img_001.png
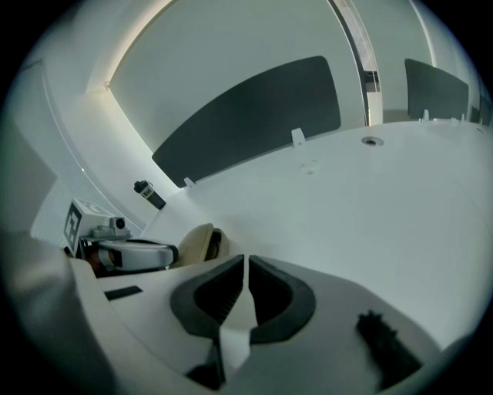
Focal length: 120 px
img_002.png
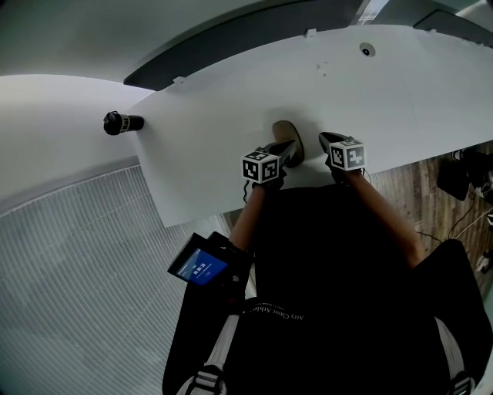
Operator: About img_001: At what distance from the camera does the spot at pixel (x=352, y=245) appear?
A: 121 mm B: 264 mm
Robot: A
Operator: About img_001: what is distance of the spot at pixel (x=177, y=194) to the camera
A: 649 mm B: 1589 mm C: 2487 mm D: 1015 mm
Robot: A
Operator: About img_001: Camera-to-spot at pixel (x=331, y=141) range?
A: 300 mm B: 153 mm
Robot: A
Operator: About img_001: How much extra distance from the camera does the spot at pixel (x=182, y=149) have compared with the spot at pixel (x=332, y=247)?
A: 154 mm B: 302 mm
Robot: B
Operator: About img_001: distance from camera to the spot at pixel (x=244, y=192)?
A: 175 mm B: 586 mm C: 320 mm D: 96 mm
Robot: C
